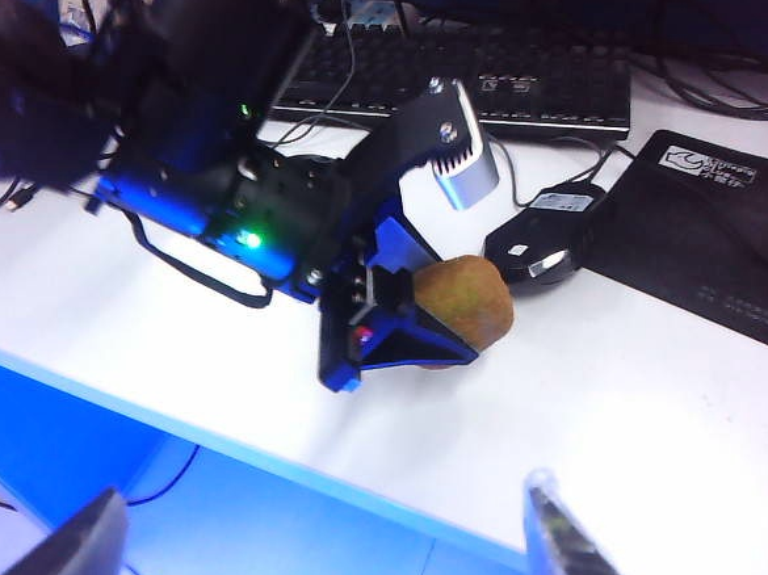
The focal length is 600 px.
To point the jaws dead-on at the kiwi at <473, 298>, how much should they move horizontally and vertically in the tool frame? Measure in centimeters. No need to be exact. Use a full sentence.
To line the gripper up with the kiwi at <473, 298> in its own frame, it should move 6 centimeters right and 11 centimeters down.
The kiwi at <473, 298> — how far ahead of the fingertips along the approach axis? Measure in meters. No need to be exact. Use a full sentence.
The gripper's remaining advance to be level with the kiwi at <473, 298> is 0.21 meters.
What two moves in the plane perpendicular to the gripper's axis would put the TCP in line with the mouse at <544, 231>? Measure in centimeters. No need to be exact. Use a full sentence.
Aligning the claw with the mouse at <544, 231> in the gripper frame takes 12 centimeters right and 12 centimeters down.
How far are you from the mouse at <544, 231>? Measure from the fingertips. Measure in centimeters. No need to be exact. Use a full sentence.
The gap from the gripper tips to the mouse at <544, 231> is around 35 centimeters.
